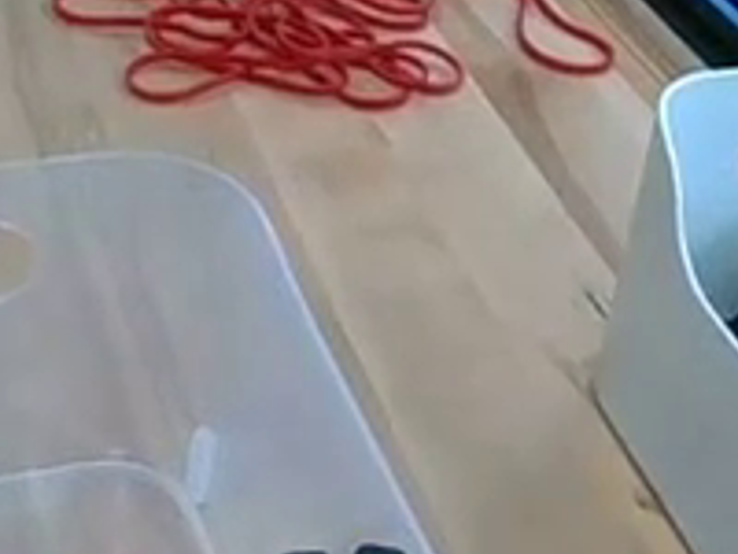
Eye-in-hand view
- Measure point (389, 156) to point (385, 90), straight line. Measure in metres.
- Approximately 0.040 metres.
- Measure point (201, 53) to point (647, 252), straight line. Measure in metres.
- Approximately 0.195 metres.
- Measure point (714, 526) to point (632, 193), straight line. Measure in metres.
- Approximately 0.149 metres.
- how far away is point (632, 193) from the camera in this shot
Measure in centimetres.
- Approximately 39.7 centimetres.
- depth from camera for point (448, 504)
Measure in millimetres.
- Approximately 286 millimetres.
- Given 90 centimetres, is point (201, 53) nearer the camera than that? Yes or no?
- Yes.
